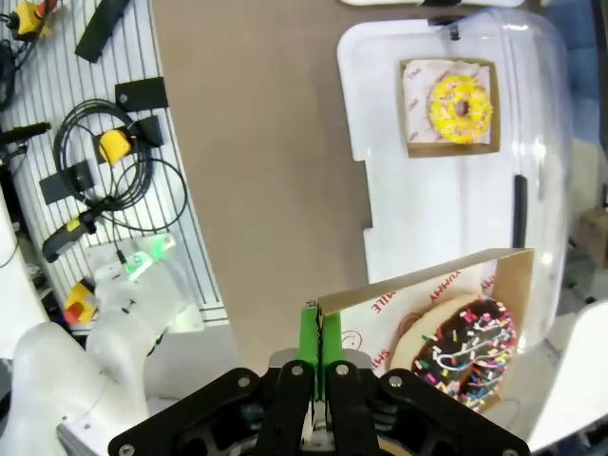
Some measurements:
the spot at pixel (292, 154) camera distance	46 cm
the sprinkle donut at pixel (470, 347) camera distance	17 cm
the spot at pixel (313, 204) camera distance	49 cm
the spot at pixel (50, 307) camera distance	71 cm
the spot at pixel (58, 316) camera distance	74 cm
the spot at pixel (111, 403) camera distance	39 cm
